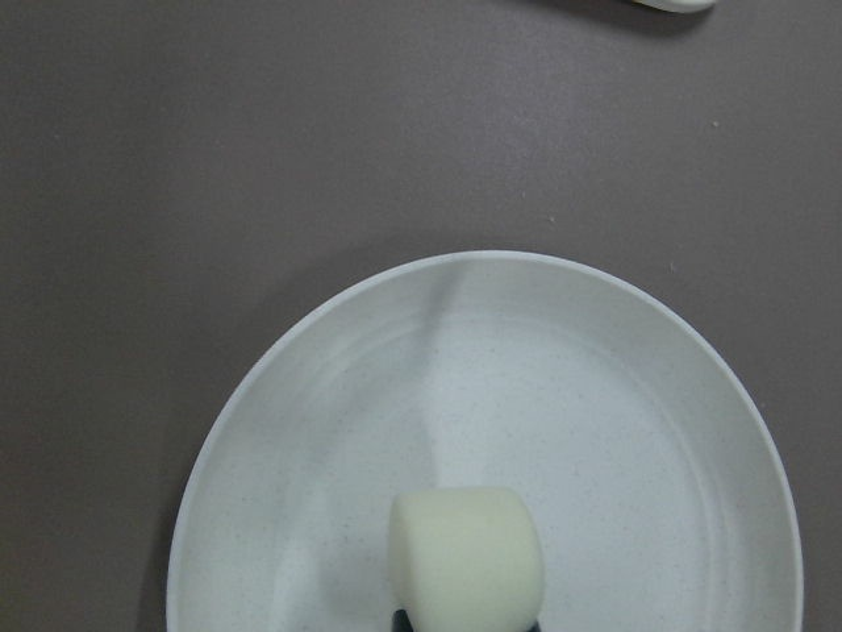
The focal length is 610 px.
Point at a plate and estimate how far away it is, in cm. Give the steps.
Pixel: (521, 371)
Opposite edges: (205, 441), (771, 441)
Span in the image = 771 − 205 = 566 px
True span ≈ 18.5 cm
Distance from the camera = focal length × true span / span in the image = 610 × 18.5 / 566 = 19.9 cm
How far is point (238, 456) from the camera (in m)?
0.18
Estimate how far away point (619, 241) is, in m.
0.24
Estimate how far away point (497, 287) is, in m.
0.21
